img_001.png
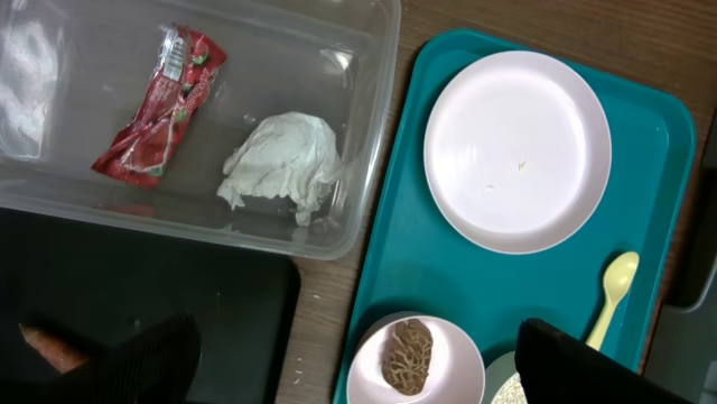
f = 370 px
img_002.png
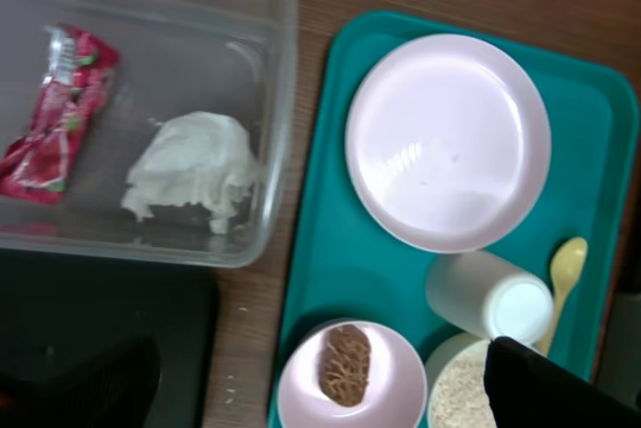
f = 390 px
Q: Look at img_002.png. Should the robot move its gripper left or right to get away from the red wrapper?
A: Right.
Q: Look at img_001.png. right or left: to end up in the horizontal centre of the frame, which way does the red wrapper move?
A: Right.
